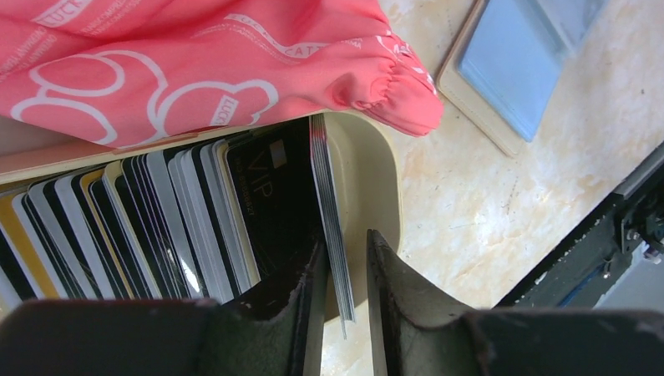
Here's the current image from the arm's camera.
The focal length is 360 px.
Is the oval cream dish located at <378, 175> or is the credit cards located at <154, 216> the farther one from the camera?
The oval cream dish
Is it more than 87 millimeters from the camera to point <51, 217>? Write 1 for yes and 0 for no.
1
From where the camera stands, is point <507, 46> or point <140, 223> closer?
Point <140, 223>
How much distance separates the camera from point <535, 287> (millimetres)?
~342 millimeters
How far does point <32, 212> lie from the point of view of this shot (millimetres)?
~117 millimeters
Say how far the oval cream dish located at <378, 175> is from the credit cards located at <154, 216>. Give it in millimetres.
~97 millimeters
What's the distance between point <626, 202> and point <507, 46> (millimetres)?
~283 millimeters
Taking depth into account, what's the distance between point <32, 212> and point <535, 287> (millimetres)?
~381 millimeters
